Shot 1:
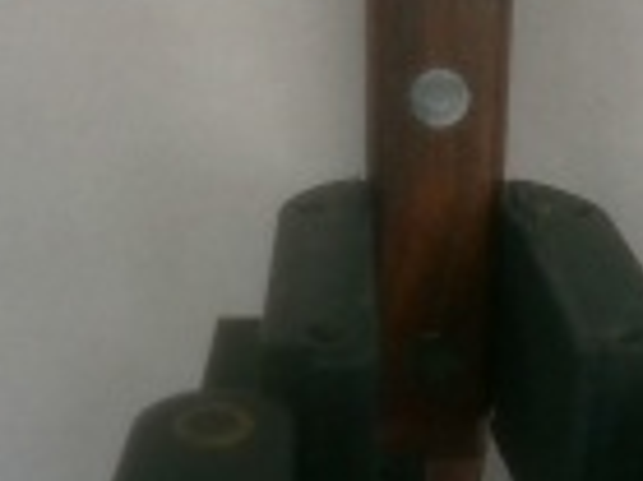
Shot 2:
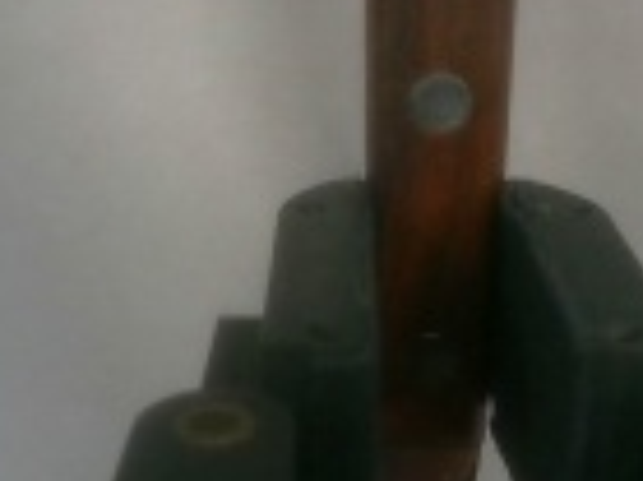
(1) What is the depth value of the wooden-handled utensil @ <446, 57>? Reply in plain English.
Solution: Relative to the camera, the wooden-handled utensil @ <446, 57> sits at a depth of 8.1cm.
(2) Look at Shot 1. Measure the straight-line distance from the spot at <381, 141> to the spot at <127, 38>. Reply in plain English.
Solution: The distance from the spot at <381, 141> to the spot at <127, 38> is 5.5cm.
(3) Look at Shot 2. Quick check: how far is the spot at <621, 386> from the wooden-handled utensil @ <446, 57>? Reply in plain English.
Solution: The distance separating the spot at <621, 386> and the wooden-handled utensil @ <446, 57> is roughly 3.0cm.
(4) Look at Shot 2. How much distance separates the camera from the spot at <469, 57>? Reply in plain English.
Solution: The distance between the lens and the spot at <469, 57> is 8.1cm.
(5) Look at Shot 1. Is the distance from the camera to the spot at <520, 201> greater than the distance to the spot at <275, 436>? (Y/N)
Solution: Y
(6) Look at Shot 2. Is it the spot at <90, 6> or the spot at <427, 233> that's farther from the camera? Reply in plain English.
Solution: Of the spot at <90, 6> and the spot at <427, 233>, the more remote from the camera is the spot at <90, 6>.
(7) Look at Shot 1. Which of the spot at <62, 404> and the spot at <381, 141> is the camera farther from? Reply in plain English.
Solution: Ranking the spot at <62, 404> and the spot at <381, 141> by depth, the farther comes out as the spot at <62, 404>.
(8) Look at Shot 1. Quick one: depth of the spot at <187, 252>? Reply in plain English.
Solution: The range from the camera to the spot at <187, 252> is 12.7cm.
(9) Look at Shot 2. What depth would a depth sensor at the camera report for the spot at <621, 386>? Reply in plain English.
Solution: Measured from the camera, the spot at <621, 386> is 6.8cm away.
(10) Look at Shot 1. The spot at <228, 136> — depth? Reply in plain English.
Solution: The spot at <228, 136> is at a depth of 12.7cm.
